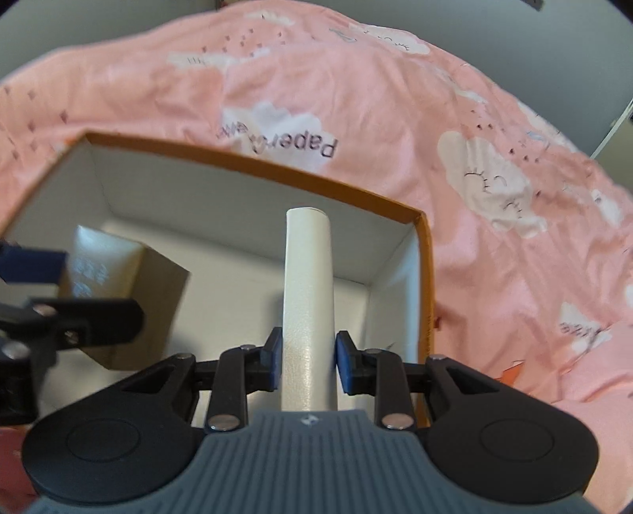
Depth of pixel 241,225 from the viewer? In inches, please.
9.1 in.
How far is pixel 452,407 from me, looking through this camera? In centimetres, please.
5.6 cm.
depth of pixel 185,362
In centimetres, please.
8.0 cm.
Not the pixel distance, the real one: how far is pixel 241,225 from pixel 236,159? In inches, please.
2.3 in.
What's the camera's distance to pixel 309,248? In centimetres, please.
14.2 cm.
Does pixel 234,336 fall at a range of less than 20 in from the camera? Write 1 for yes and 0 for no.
1
